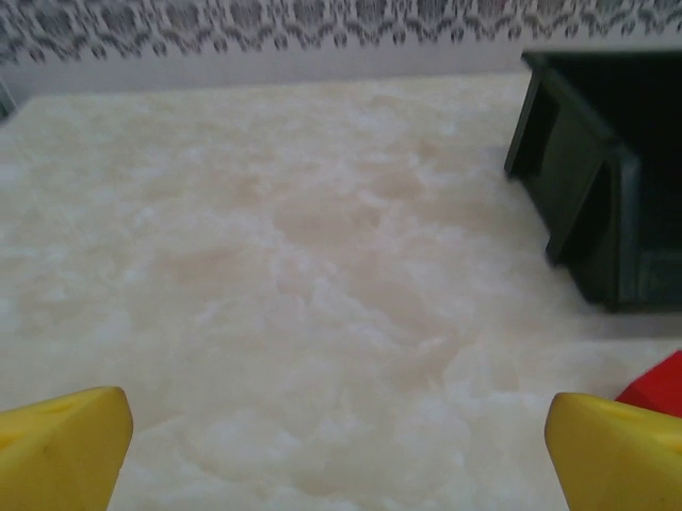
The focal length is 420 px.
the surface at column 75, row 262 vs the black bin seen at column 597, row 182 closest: The black bin seen at column 597, row 182
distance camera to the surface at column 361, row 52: 429 mm
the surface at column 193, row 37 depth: 409 mm
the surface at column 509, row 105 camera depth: 395 mm
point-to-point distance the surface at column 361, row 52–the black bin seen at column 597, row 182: 310 mm
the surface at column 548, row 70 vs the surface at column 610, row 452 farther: The surface at column 548, row 70
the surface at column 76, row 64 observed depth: 418 mm
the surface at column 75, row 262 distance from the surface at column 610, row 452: 278 mm
